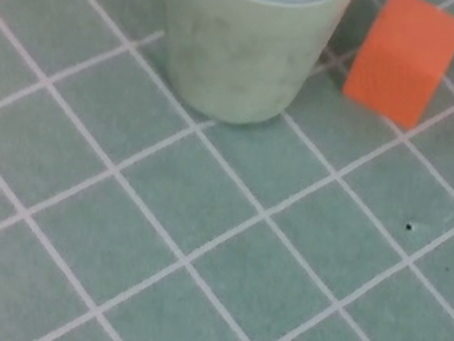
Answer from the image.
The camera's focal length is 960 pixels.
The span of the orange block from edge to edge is 3.5 centimetres.
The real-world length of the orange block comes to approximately 5.0 centimetres.
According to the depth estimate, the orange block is 40.9 centimetres from the camera.
